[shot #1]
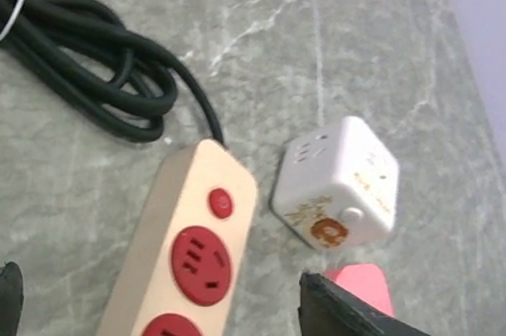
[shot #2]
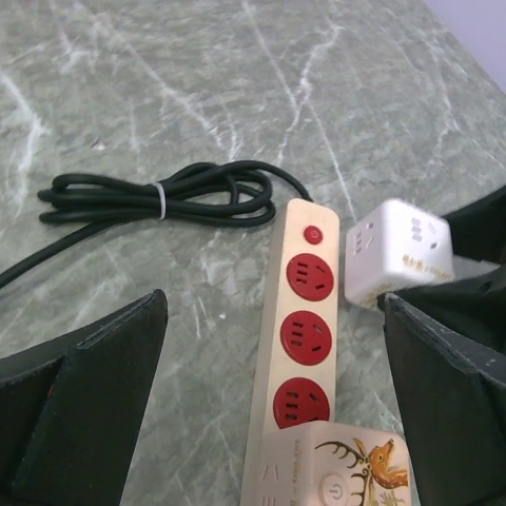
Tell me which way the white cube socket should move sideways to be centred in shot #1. left
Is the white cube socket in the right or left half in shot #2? right
